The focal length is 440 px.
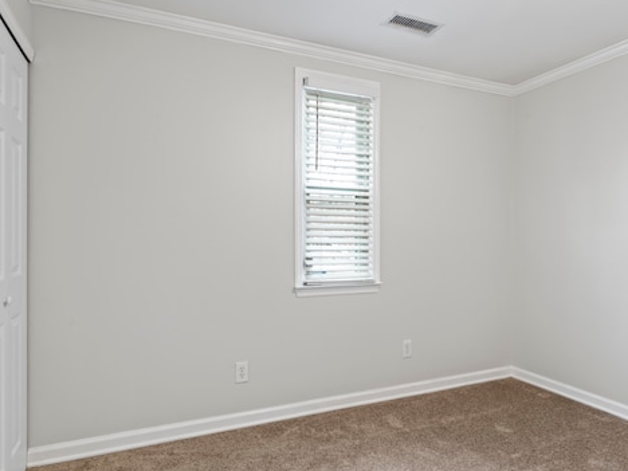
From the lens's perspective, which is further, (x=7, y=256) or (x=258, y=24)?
(x=258, y=24)

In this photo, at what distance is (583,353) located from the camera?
3.33m

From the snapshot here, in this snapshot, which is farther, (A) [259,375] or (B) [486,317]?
(B) [486,317]

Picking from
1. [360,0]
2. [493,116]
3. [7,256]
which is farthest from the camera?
[493,116]

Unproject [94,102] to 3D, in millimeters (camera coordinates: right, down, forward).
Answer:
(-1262, -761, 2503)

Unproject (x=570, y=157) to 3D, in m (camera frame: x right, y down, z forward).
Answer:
(2.00, -0.60, 3.45)

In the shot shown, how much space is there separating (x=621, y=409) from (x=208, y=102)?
3496 millimetres

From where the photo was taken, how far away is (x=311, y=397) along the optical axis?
306 centimetres

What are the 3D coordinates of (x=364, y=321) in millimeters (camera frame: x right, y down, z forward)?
(378, 650, 3278)

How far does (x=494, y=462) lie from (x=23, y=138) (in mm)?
3055

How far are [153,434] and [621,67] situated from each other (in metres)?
3.95

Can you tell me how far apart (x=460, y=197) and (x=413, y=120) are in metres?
0.78

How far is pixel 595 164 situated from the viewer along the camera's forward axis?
3273 millimetres

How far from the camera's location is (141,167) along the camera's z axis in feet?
8.54

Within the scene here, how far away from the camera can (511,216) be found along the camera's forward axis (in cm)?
395

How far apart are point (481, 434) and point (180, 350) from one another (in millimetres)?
1971

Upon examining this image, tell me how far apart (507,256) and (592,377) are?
45.2 inches

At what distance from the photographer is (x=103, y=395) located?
2487 millimetres

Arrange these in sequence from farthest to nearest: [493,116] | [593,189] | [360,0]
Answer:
[493,116] > [593,189] > [360,0]

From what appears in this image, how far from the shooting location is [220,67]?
283 cm

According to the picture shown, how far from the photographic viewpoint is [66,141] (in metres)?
2.43

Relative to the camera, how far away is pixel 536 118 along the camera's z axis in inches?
148

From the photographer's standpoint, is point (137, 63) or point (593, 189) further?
point (593, 189)
